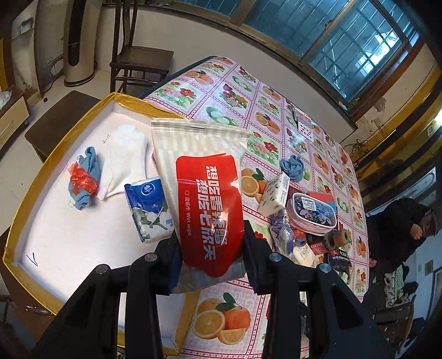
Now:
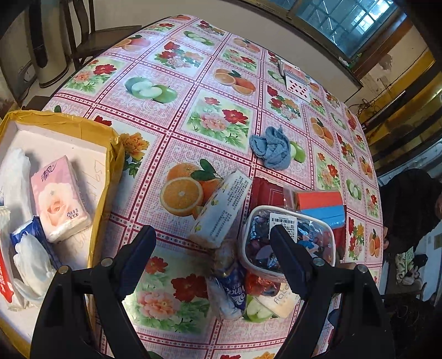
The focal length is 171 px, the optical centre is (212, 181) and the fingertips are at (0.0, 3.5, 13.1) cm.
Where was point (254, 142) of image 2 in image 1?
[283, 163]
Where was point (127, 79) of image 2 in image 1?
[206, 106]
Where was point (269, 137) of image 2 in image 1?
[292, 160]
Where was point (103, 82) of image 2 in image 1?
[190, 103]
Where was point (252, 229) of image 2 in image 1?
[295, 201]
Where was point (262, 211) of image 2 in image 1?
[296, 194]
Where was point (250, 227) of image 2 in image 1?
[294, 201]
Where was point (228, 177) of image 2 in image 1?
[280, 175]
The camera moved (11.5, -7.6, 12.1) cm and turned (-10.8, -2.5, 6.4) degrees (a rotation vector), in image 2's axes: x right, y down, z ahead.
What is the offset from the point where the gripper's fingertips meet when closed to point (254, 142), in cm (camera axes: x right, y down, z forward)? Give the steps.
Match in image 1: (283, 163)
Lens distortion: too large to triangulate
Depth by eye ≈ 23.6 cm
Right of the camera ≈ 6.1 cm
Down from the camera ≈ -5.5 cm
From the fingertips = (right, down, depth) - fingertips = (6.1, -5.5, 23.6) - (0.0, 3.5, 13.1) = (6.1, -9.0, 10.5) cm
Would the fingertips close on that exact spot? no
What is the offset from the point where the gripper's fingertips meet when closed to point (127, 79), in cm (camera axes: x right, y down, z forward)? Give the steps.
Match in image 1: (206, 106)
Lens distortion: too large to triangulate
Depth by eye ≈ 21.4 cm
Right of the camera ≈ -13.7 cm
Down from the camera ≈ -16.4 cm
From the fingertips = (right, down, depth) - fingertips = (-13.7, -16.4, 21.4) - (0.0, 3.5, 13.1) = (-13.7, -19.9, 8.3) cm
Would the fingertips close on that exact spot? no
